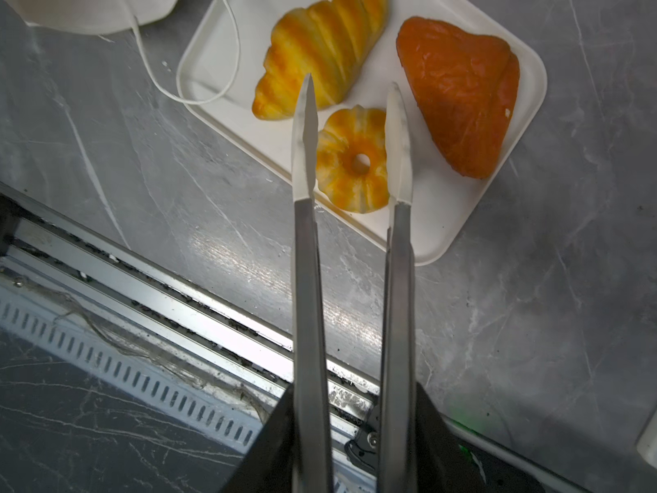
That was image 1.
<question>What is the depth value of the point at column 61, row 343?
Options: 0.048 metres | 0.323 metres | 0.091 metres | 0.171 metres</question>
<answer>0.323 metres</answer>
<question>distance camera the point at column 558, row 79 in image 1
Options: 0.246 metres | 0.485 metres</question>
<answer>0.246 metres</answer>
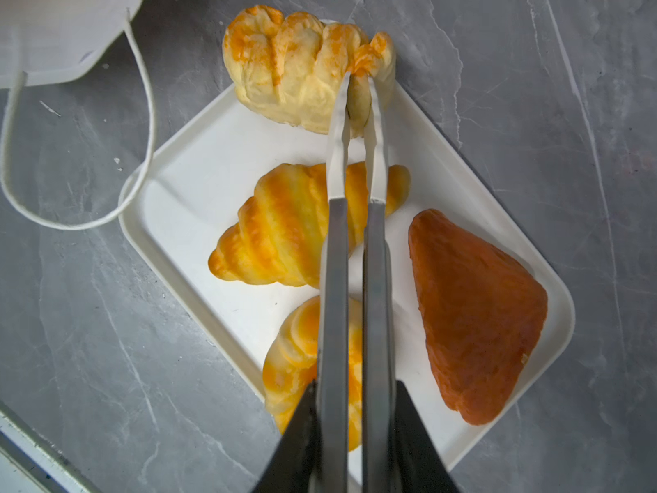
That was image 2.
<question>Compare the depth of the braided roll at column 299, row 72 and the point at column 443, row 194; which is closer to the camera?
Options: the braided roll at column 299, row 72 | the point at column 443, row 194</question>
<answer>the braided roll at column 299, row 72</answer>
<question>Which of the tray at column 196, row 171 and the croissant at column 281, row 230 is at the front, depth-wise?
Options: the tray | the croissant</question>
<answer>the croissant</answer>
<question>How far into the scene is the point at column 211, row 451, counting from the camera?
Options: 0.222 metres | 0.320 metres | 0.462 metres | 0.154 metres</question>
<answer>0.222 metres</answer>
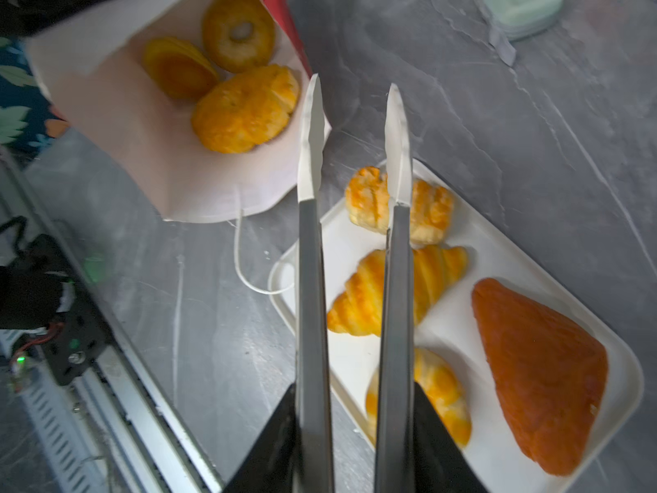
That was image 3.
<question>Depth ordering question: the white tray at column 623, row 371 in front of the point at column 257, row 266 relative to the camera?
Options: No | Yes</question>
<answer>Yes</answer>
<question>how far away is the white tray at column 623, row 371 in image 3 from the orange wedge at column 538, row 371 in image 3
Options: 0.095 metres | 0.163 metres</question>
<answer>0.095 metres</answer>
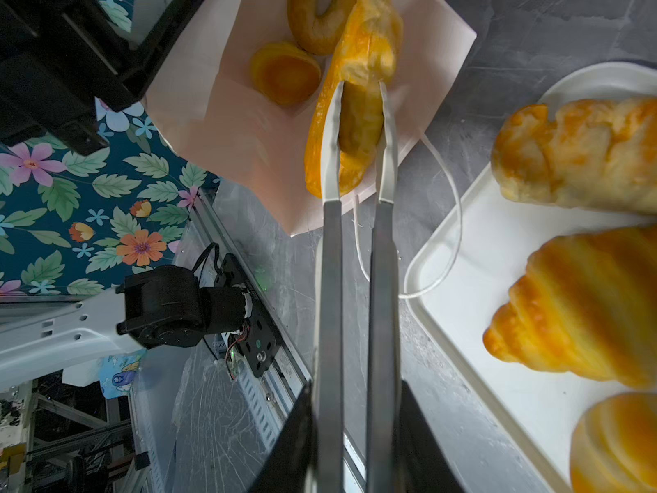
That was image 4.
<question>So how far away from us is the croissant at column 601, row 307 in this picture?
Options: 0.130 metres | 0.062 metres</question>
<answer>0.130 metres</answer>
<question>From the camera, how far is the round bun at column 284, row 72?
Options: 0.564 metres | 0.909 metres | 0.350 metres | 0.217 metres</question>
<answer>0.350 metres</answer>
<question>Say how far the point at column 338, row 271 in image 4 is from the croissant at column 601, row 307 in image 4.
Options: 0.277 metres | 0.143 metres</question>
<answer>0.143 metres</answer>
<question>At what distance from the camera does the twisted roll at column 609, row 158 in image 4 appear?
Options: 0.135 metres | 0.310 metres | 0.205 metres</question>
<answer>0.135 metres</answer>
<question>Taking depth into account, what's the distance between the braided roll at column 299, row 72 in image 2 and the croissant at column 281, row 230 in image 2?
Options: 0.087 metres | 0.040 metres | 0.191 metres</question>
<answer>0.087 metres</answer>
